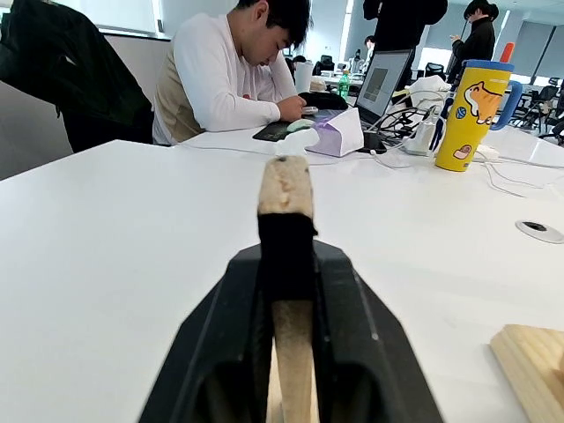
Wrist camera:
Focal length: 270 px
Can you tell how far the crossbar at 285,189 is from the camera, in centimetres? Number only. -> 6.9
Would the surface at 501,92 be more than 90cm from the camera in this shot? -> No.
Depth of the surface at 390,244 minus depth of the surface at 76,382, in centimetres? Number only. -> 13.5
